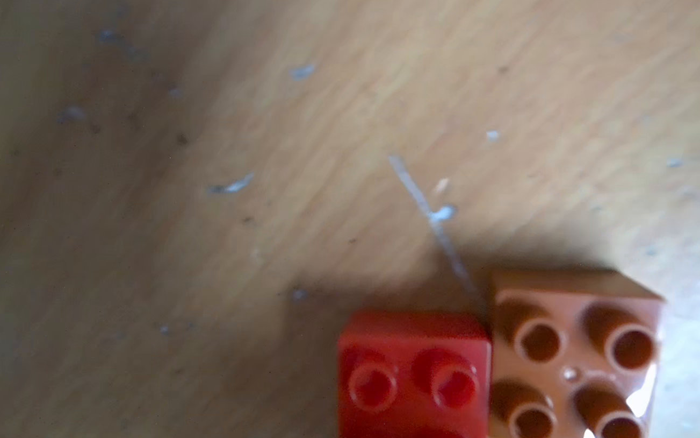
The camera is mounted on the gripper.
1. How far is the spot at pixel (545, 107) from where the picture was taken (mm)? Just the number.
78
2. Is the camera more than 50 millimeters away from the orange-brown square brick at pixel (576, 361)?
Yes.
3. Along the viewing direction, how far away is the long red lego brick at pixel (411, 429) (mm)? Just the number.
70
4. Could you work out the distance between the long red lego brick at pixel (411, 429) and the spot at pixel (466, 259) (mm)? Just the number.
38
5. Looking at this photo, what's the depth of the spot at pixel (544, 322) (mm)? Just the number.
68
6. distance camera the spot at pixel (221, 26)
(Unit: mm) Just the number.
96
7. What's the z-distance of the spot at pixel (161, 75) from the camera (mm)? Just the number.
101
8. I'd like to know which is nearer the camera: the spot at pixel (466, 259) or the spot at pixel (43, 171).
spot at pixel (466, 259)
